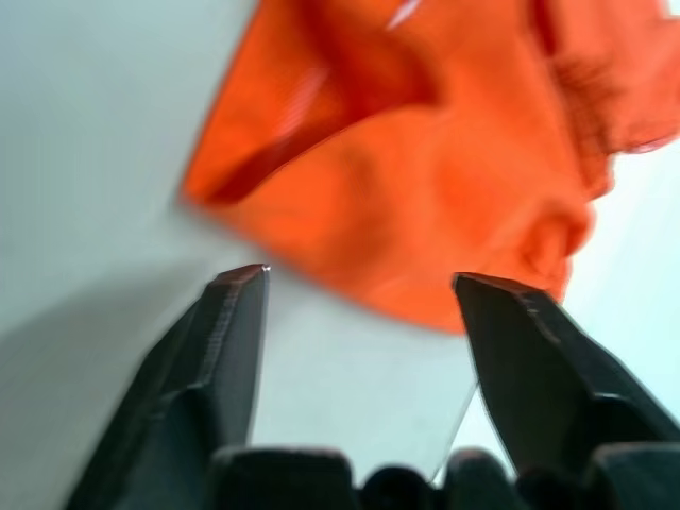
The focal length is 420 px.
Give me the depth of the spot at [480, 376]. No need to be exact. Around 4 inches.
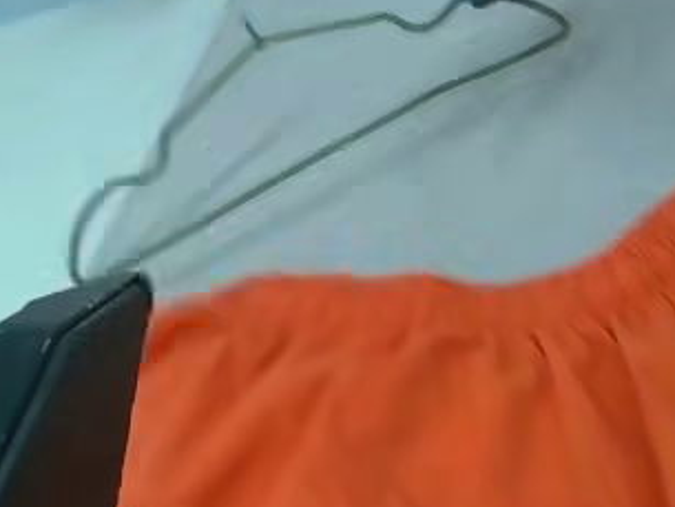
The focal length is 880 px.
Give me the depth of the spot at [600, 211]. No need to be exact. Around 15 inches.
